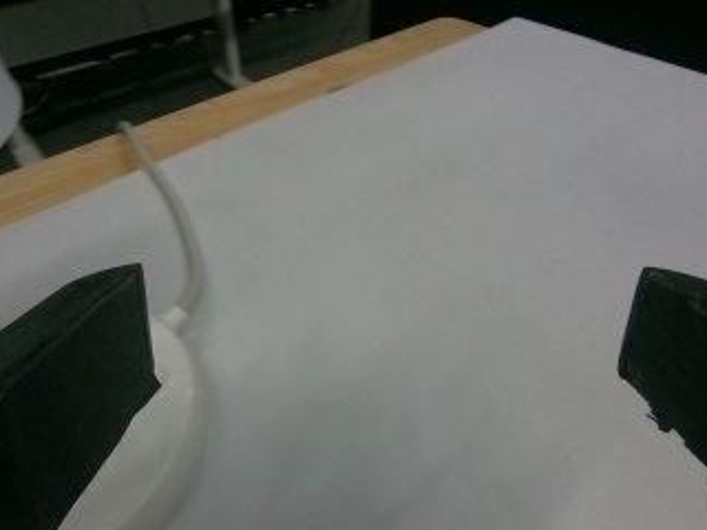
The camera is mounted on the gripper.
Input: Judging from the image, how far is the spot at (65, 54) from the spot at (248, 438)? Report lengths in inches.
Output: 66.8 inches
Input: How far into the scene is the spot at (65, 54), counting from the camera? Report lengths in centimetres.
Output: 146.9 centimetres
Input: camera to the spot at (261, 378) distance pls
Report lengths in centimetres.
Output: 22.3 centimetres
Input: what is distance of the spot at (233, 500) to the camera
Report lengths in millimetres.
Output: 185 millimetres
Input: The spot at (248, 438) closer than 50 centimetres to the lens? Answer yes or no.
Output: yes
